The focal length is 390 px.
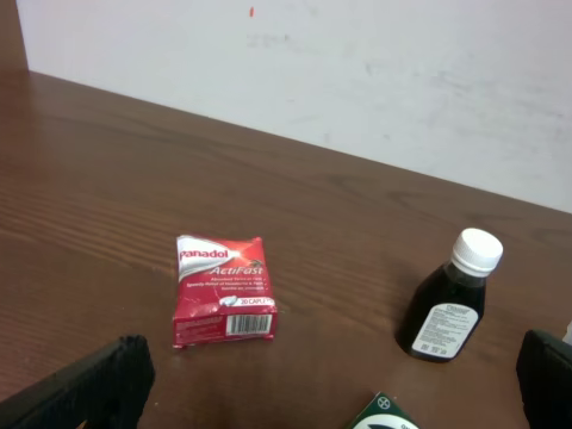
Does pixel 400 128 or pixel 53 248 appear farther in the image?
pixel 400 128

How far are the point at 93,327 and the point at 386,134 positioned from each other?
1.501ft

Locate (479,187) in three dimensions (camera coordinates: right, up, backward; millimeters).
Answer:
(306, 42, -582)

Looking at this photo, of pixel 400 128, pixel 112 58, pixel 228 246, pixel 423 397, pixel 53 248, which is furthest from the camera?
pixel 112 58

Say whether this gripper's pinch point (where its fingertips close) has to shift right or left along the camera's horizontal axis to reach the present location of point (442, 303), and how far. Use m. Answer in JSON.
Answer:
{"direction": "right", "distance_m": 0.102}

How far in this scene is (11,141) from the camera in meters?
0.485

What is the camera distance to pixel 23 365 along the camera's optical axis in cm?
25.6

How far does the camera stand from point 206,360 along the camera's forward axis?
275 millimetres

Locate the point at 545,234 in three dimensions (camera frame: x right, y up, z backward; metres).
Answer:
(0.359, -0.027, -0.499)

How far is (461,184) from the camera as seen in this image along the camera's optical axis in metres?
0.586

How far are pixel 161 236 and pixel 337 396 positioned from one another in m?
0.217

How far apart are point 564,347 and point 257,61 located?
0.568 meters

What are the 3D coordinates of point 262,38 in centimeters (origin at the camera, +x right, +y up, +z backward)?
(-3.2, 25.0, -55.5)

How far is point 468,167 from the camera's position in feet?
1.870

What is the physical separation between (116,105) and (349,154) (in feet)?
1.207

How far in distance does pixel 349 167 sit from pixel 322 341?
0.323m

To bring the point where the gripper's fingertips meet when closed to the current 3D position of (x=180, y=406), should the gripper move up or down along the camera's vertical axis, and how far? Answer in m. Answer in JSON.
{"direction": "down", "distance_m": 0.085}

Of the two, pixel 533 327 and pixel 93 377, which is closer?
pixel 93 377

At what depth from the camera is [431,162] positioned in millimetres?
581

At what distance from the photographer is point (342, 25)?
0.519m

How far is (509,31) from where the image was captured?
467 mm

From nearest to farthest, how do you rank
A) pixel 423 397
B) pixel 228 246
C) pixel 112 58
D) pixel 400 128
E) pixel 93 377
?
pixel 93 377, pixel 423 397, pixel 228 246, pixel 400 128, pixel 112 58

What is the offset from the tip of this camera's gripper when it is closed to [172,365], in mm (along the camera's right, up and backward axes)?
(-85, -68, -173)

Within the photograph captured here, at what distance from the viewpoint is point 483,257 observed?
24.2 cm

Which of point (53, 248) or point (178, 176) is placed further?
point (178, 176)

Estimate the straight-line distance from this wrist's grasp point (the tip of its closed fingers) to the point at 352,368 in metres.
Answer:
0.209

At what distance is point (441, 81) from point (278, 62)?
0.770 ft
